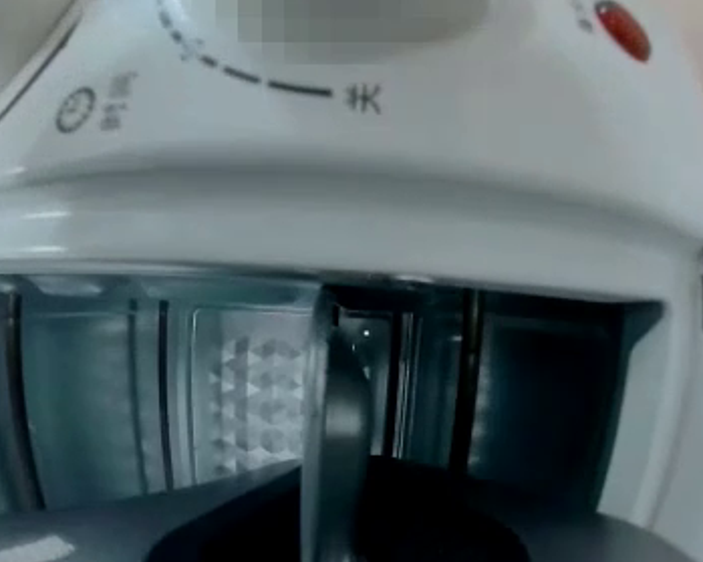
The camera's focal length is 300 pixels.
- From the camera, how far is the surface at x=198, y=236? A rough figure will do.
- Close to 4 cm.
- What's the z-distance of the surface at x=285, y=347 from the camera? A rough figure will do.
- Estimated at 28 cm.
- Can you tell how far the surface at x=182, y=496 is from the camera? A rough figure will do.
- Depth: 6 cm.
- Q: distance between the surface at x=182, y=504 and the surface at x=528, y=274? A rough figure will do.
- It's about 9 cm.
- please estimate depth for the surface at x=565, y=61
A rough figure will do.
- About 3 cm.
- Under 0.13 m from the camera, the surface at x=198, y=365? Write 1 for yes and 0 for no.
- 0
